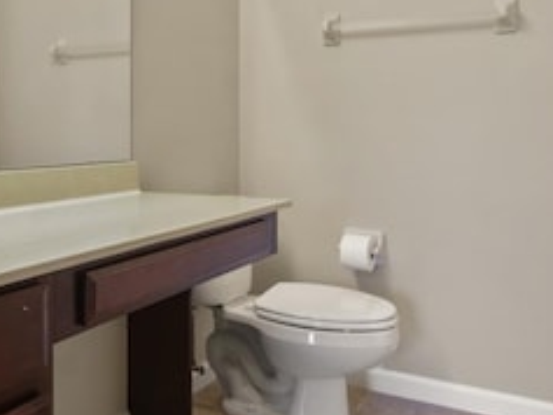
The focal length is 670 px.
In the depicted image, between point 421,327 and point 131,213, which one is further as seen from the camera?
point 421,327

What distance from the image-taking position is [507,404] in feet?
7.97

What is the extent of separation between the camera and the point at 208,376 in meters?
2.50

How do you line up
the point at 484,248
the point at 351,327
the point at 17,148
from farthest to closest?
1. the point at 484,248
2. the point at 351,327
3. the point at 17,148

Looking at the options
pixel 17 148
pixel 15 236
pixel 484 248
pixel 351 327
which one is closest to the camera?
pixel 15 236

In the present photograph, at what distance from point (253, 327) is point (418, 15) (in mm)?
1199

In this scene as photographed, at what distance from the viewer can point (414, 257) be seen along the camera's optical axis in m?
2.48

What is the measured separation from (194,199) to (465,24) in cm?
111

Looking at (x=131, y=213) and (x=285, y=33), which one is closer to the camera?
(x=131, y=213)

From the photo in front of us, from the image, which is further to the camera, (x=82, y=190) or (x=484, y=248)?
(x=484, y=248)

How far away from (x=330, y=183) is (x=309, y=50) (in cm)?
51

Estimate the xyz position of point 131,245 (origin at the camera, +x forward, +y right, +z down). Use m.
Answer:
(1.19, -0.26, 0.07)

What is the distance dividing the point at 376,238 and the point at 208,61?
0.86 metres

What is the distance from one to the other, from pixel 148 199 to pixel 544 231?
127 cm

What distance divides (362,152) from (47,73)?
123 cm

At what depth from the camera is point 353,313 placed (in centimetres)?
207

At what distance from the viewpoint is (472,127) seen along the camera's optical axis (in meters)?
2.34

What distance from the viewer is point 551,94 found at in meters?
2.23

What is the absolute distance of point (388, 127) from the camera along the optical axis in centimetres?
244

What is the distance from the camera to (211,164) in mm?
2463

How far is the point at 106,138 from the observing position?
1.88 metres

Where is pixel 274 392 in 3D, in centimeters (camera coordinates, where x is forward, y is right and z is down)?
(229, -3, 59)

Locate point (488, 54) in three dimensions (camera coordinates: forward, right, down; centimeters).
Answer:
(229, 68, -51)
